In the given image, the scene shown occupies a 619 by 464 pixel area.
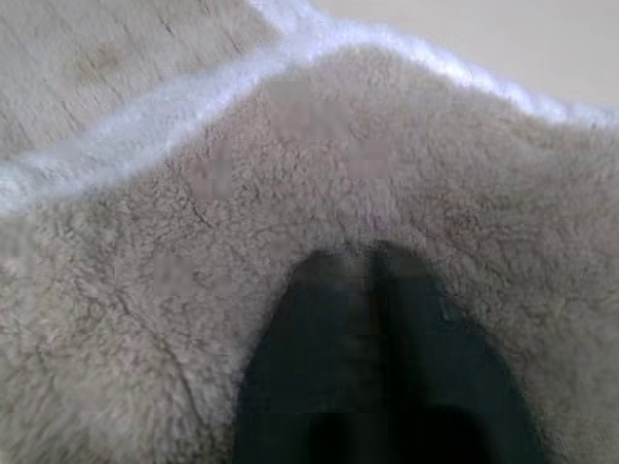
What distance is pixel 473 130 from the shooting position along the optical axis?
10.6cm

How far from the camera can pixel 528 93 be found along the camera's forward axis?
0.375 ft

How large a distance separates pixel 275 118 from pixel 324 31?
0.033 m

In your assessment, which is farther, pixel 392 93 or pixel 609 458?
pixel 392 93

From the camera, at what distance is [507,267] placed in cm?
9.2

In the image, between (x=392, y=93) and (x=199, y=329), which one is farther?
(x=392, y=93)

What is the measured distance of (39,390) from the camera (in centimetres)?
7.1

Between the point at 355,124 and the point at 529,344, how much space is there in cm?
5.8

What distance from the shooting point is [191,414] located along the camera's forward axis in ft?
0.229

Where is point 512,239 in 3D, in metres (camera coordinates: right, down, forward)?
(0.040, 0.001, 0.095)

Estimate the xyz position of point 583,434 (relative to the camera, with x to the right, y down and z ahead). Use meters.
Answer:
(0.041, 0.031, 0.072)

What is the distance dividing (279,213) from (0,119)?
0.223 ft

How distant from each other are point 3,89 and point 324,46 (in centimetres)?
7.8

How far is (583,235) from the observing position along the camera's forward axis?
0.091 meters

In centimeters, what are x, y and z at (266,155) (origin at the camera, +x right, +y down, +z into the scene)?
(-0.9, -1.7, 10.4)

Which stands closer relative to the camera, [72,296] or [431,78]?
[72,296]

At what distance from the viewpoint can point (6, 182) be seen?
0.305ft

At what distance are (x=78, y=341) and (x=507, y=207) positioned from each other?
0.084 m

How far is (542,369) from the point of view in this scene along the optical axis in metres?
0.078

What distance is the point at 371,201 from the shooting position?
0.340 ft

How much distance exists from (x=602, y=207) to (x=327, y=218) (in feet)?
0.175
